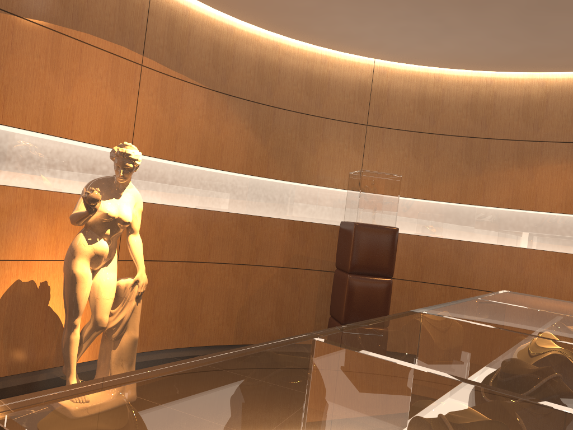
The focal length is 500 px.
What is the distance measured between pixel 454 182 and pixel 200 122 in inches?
112

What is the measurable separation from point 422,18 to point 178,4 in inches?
84.8

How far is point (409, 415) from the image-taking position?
629 millimetres

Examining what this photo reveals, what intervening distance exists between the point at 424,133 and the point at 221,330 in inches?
121

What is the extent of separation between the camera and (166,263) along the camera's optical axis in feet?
15.0

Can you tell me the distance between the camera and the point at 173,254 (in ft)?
15.2

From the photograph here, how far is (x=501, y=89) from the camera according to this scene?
215 inches

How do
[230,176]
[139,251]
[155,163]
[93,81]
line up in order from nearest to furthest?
[139,251] → [93,81] → [155,163] → [230,176]

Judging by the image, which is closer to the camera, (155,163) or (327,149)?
(155,163)

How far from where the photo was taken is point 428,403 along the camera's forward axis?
2.24 feet

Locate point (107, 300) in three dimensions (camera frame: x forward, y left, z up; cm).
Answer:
(338, 122, -59)

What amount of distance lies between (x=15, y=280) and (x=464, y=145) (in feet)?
14.9

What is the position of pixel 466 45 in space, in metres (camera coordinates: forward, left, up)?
(4.75, -1.72, 1.63)

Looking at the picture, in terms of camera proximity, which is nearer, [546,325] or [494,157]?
[546,325]

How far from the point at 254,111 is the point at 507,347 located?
14.0ft

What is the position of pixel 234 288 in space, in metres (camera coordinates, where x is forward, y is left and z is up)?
(5.07, 0.53, -0.75)

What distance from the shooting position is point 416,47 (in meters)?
4.97

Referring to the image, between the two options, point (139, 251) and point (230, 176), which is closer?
point (139, 251)

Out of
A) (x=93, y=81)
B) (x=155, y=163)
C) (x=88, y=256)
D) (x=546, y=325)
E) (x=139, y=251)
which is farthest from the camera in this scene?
(x=155, y=163)

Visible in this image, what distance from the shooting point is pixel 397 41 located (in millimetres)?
4871

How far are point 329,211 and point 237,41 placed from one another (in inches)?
79.3

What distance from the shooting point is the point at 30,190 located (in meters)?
3.54

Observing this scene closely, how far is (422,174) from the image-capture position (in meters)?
5.57
